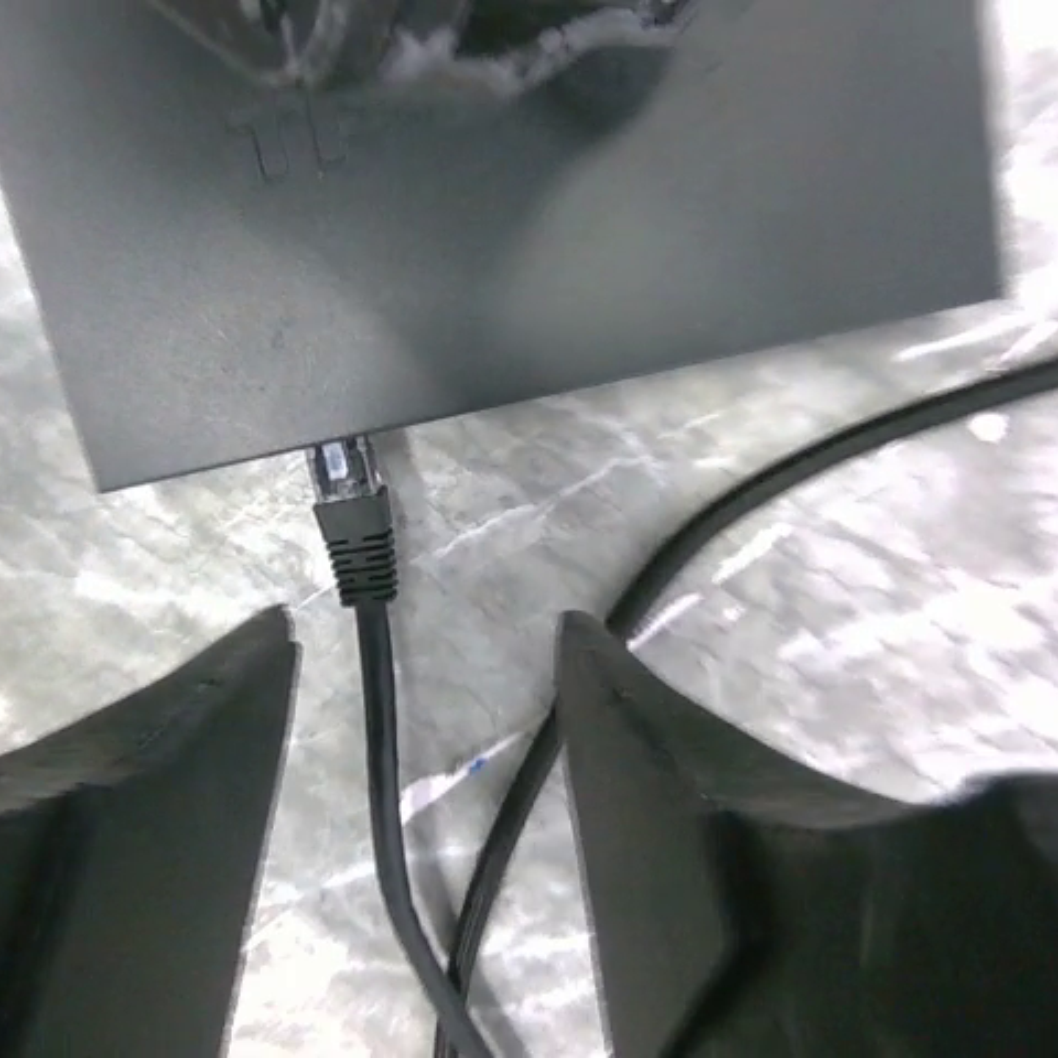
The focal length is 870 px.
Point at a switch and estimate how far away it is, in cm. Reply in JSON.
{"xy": [481, 199], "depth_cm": 14.0}
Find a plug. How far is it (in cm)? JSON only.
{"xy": [353, 525], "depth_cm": 16.3}
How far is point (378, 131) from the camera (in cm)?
13.9
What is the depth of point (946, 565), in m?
0.17
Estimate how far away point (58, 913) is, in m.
0.06
